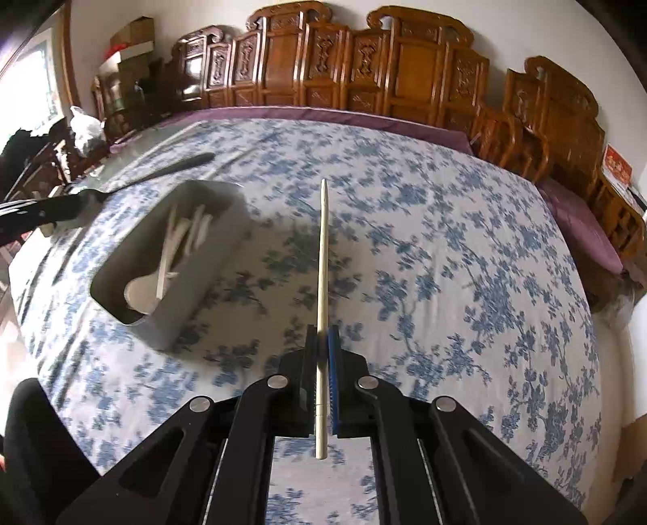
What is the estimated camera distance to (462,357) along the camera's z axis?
7.93 inches

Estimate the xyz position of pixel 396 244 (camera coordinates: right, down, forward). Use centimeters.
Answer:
(9.0, -3.5, 29.2)

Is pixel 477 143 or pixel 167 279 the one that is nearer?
pixel 167 279

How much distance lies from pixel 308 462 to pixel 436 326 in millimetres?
170

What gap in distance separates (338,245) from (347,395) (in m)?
0.23

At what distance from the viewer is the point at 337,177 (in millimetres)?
389

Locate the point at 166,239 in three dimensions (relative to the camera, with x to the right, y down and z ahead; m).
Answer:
(-0.185, -0.039, 0.253)

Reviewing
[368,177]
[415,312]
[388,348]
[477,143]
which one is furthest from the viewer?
[477,143]

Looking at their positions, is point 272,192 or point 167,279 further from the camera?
point 272,192

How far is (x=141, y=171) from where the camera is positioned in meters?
0.46

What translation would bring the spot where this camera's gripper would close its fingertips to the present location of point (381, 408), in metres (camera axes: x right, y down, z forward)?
(0.017, 0.005, -0.063)

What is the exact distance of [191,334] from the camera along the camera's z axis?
0.707 ft

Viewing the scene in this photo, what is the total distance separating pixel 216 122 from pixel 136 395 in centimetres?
76.4

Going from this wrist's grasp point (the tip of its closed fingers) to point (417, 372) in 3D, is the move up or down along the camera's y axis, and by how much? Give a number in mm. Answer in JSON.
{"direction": "down", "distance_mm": 52}

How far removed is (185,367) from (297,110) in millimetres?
1198

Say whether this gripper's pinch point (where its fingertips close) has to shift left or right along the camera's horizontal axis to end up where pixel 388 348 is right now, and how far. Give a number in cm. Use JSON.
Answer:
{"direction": "right", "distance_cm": 5.9}

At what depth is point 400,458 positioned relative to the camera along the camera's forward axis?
4.7 centimetres

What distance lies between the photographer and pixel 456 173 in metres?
0.43

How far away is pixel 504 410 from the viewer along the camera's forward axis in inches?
6.36

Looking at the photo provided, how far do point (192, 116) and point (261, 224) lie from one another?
139.6cm

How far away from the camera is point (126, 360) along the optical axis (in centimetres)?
18.9

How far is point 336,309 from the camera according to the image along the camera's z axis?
23.7cm

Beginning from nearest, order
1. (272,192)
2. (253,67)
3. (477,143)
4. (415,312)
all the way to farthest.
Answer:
1. (415,312)
2. (272,192)
3. (477,143)
4. (253,67)

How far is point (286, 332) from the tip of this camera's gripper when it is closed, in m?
0.10

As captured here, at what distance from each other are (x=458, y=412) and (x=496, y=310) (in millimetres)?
233

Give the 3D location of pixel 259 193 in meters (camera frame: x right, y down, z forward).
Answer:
(-0.096, -0.121, 0.359)
